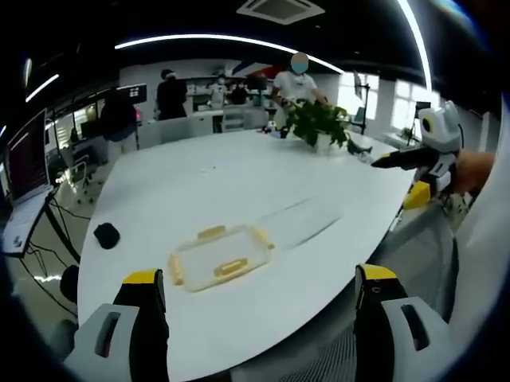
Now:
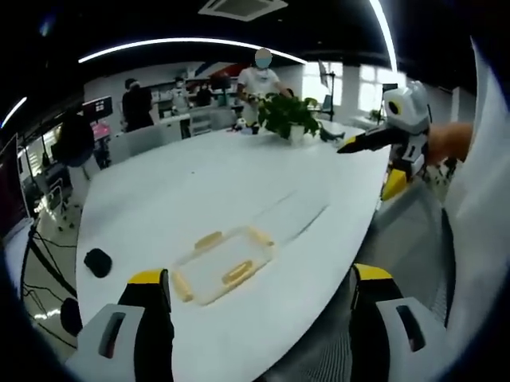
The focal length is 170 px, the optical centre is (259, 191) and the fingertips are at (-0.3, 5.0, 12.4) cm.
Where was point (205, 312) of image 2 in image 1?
[196, 298]
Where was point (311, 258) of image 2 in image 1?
[309, 267]
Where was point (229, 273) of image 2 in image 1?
[222, 266]
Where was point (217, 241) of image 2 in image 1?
[221, 235]
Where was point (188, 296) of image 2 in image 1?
[179, 280]
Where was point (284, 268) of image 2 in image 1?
[279, 272]
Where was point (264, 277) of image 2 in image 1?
[259, 276]
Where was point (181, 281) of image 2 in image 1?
[176, 265]
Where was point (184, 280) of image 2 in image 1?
[179, 265]
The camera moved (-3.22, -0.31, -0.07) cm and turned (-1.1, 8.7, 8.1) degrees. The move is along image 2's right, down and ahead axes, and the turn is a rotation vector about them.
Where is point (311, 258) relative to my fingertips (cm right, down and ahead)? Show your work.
Same point in image 1: (309, 267)
Lens distortion: too large to triangulate
Depth ≈ 30.1 cm
Right of the camera ≈ 10.1 cm
Down from the camera ≈ 12.9 cm
From the fingertips = (right, down, depth) − fingertips = (10.1, 12.9, 30.1) − (-0.3, 5.0, 12.4) = (10.4, 7.9, 17.7) cm
Would the fingertips close on that exact spot? no
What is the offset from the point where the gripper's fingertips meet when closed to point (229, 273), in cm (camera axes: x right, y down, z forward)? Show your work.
Same point in image 1: (222, 266)
Lens distortion: small
Corrected for the turn = (222, 266) rotated by (1.1, -8.7, -8.1) degrees = (206, 272)
Shift in x = 206 − 229 = -23 px
Pixels from centre = 206 − 259 = -53 px
Depth = (focal length × move right − pixels from centre × move ahead) ÷ shift = (170 × (-3.22) − (-53) × (-0.07)) ÷ (-23) = (-547.4 − 3.71) ÷ (-23) = -551.11 ÷ (-23) = 24.0 cm
Right of the camera ≈ -4.6 cm
Down from the camera ≈ 12.7 cm
From the fingertips = (right, down, depth) − fingertips = (-4.6, 12.7, 24.0) − (-0.3, 5.0, 12.4) = (-4.3, 7.7, 11.6) cm
Would the fingertips close on that exact spot? no
